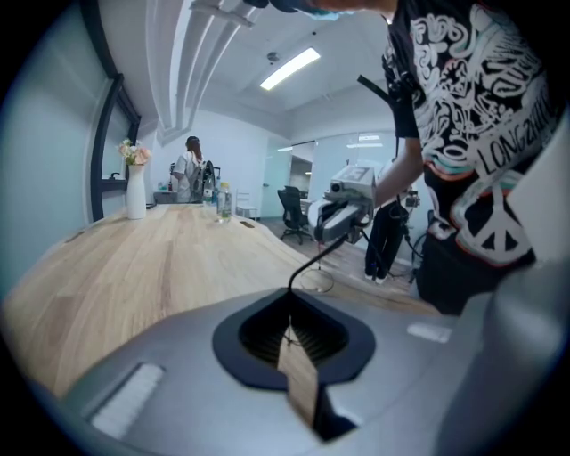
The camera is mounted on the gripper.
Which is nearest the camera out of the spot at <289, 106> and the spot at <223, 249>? The spot at <223, 249>
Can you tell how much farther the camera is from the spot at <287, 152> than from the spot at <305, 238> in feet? 3.7 ft
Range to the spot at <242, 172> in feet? 11.3 ft
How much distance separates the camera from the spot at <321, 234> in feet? 0.6 ft
